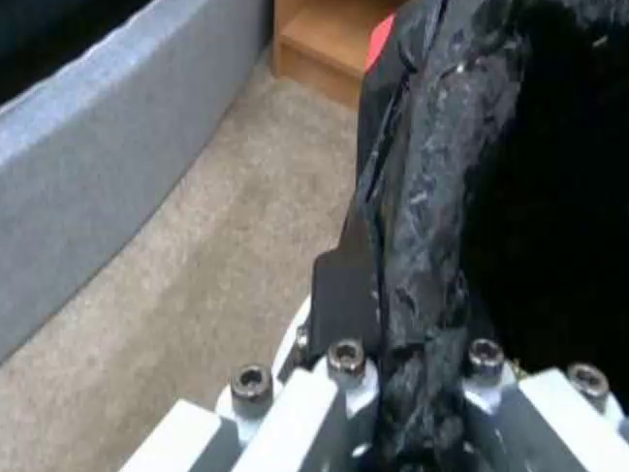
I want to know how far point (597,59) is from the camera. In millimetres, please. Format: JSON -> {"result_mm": 141}
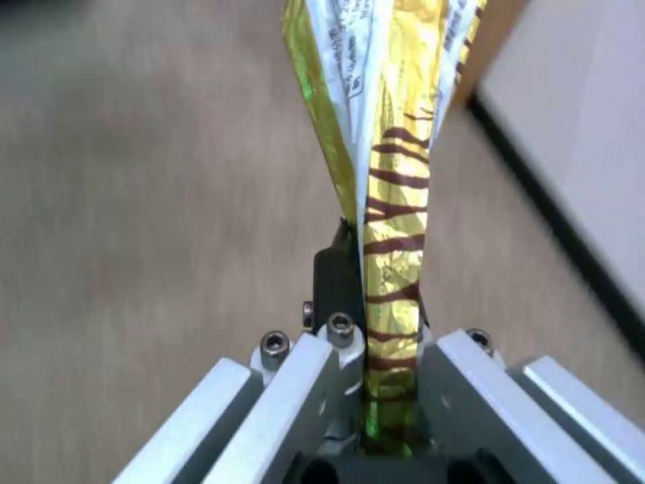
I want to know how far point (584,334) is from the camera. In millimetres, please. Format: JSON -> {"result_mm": 602}
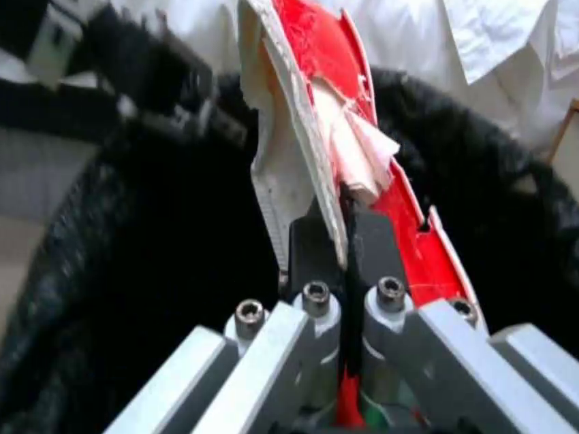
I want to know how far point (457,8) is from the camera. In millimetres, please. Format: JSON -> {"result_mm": 594}
